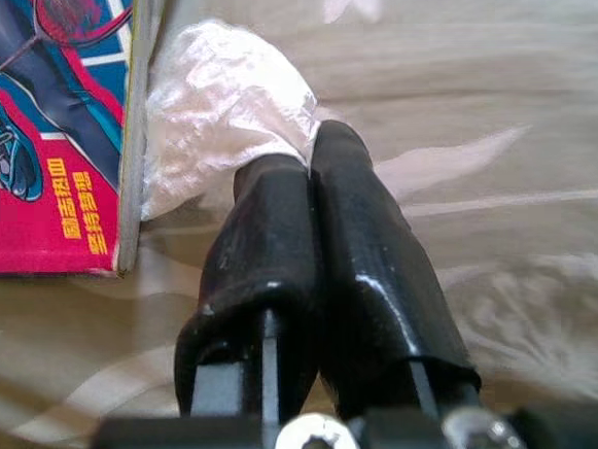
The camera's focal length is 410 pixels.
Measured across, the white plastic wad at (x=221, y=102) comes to 1.7 inches.
